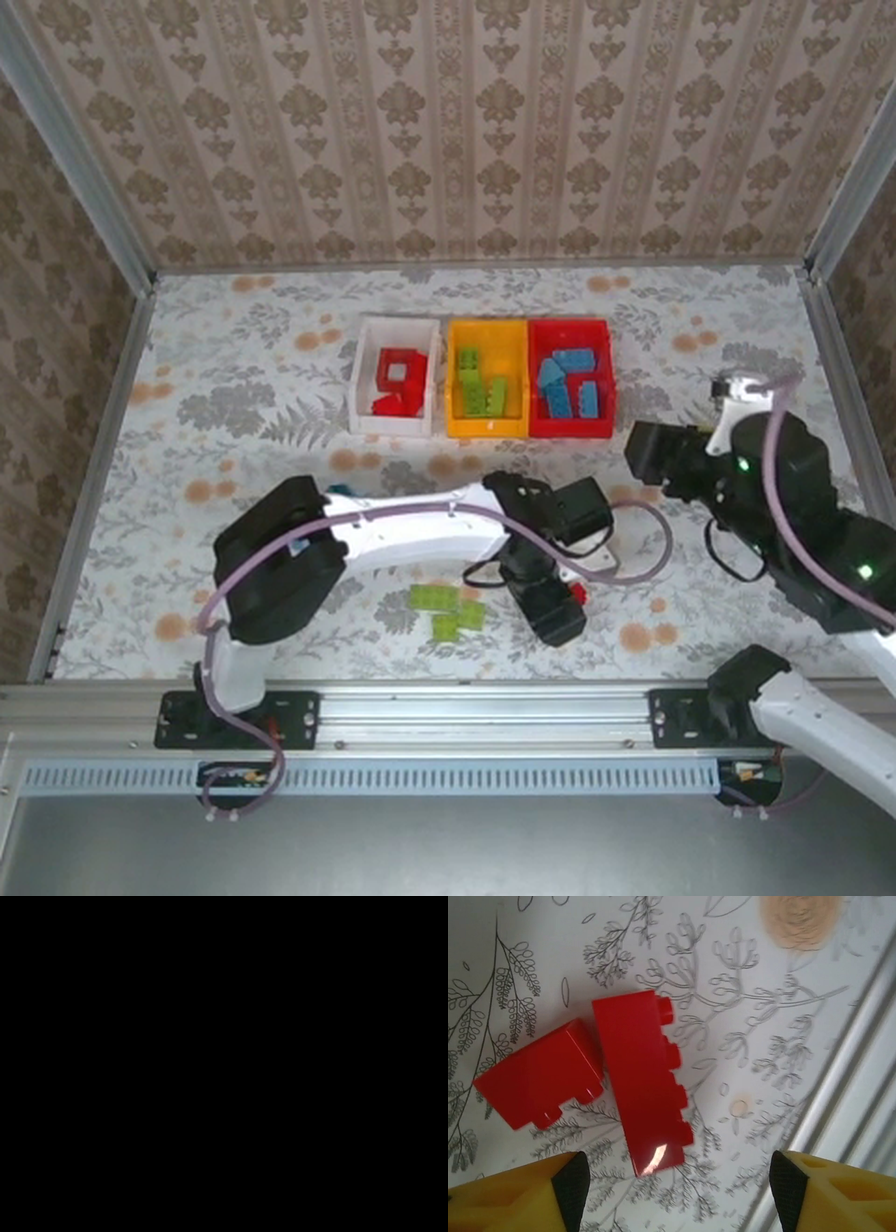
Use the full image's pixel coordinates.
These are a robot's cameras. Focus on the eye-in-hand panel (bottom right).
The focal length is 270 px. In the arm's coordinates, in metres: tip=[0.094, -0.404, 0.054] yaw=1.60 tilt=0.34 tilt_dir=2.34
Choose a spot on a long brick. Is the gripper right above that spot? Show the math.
Long brick: pixel (647, 1085)
Going straight down, the gripper lands at: (675, 1156)
Error right in the picture: about -0.009 m
Error up in the picture: about 0.028 m
Picture right, in the arm's axes = (cos(yaw), sin(yaw)) = (cos(1.60), sin(1.60)) = (-0.029, 1.000)
Picture up, in the arm's axes = (-sin(yaw), cos(yaw)) = (-1.000, -0.029)
Move = error right * picture right + error up * picture up = -0.009 * (-0.029, 1.000) + 0.028 * (-1.000, -0.029) = (-0.028, -0.010) m
New position = tip + move = (0.094, -0.404) + (-0.028, -0.010) = (0.066, -0.414) m
Length of the move = sqrt((-0.028)^2 + (-0.010)^2) = 0.030 m
Lined up (within 0.02 m)? 0.030 >= 0.02, so no
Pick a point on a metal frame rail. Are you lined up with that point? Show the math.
Metal frame rail: pixel (854, 1071)
Going straight down, the gripper lands at: (675, 1156)
Error right in the picture: about 0.110 m
Error up in the picture: about 0.016 m
Picture right, in the arm's axes = (cos(yaw), sin(yaw)) = (cos(1.60), sin(1.60)) = (-0.029, 1.000)
Picture up, in the arm's axes = (-sin(yaw), cos(yaw)) = (-1.000, -0.029)
Move = error right * picture right + error up * picture up = 0.110 * (-0.029, 1.000) + 0.016 * (-1.000, -0.029) = (-0.019, 0.110) m
New position = tip + move = (0.094, -0.404) + (-0.019, 0.110) = (0.075, -0.294) m
Length of the move = sqrt((-0.019)^2 + 0.110^2) = 0.112 m
Lined up (within 0.02 m)? 0.112 >= 0.02, so no
